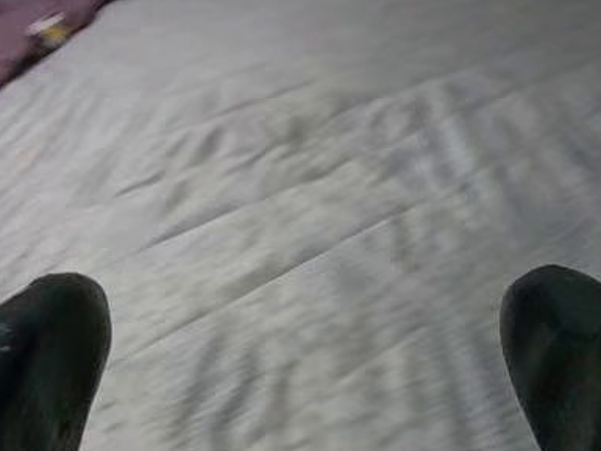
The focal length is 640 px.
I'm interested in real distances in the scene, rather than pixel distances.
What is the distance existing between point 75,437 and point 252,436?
0.242m

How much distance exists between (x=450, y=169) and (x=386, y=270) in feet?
0.559

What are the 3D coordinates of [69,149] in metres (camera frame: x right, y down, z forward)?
(-0.237, -0.078, 0.644)

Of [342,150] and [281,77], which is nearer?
[342,150]

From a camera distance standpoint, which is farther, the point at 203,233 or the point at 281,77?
the point at 281,77

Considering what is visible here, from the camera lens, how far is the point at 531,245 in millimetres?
458

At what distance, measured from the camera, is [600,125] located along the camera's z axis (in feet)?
2.111

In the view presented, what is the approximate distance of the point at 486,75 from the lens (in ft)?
2.594

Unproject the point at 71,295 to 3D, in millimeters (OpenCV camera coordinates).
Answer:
(-32, 10, 87)

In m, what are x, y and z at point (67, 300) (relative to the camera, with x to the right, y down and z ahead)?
(-0.032, 0.010, 0.086)

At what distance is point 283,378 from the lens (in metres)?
0.350

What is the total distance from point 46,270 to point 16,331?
413mm

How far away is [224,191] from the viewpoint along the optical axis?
55.0 centimetres

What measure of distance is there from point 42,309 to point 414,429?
0.269m

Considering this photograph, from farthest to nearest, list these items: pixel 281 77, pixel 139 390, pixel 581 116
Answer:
pixel 281 77
pixel 581 116
pixel 139 390

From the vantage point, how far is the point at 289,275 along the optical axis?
0.435 m

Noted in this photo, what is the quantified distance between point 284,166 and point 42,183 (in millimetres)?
225

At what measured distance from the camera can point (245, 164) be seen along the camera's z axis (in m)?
0.593

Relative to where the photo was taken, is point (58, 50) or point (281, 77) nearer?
point (281, 77)

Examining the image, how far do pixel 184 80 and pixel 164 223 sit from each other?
36.4 centimetres

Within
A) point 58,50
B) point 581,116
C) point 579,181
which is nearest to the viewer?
point 579,181

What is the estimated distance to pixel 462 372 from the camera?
348 millimetres

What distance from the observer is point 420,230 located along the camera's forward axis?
18.92 inches
